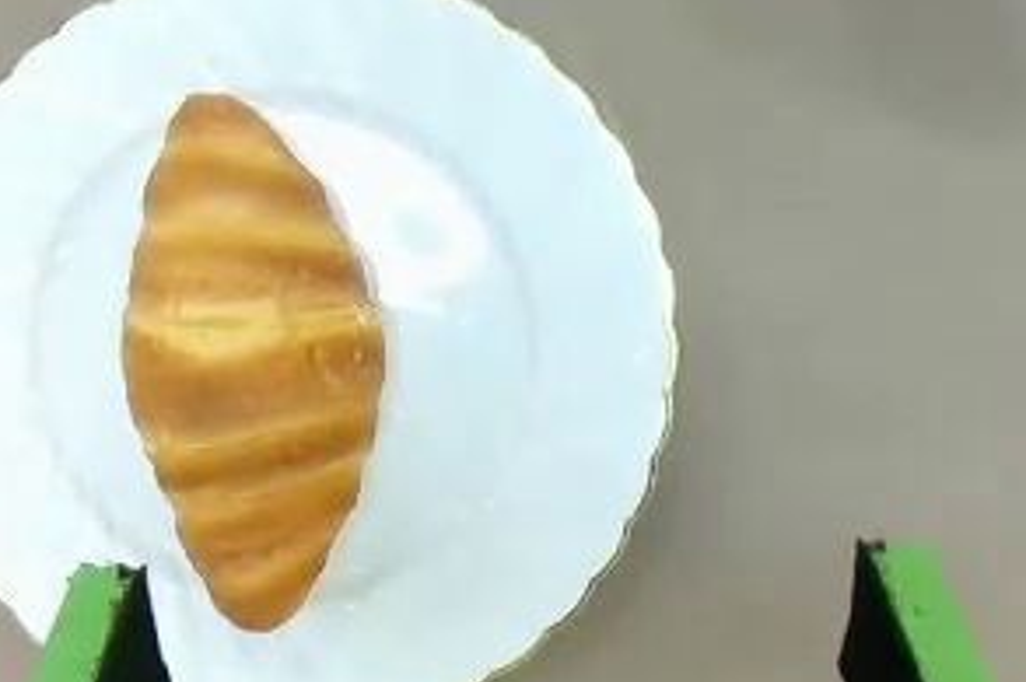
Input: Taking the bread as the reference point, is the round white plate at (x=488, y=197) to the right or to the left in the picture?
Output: right
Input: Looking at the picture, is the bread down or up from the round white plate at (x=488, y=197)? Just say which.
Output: down
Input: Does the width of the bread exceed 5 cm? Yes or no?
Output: yes
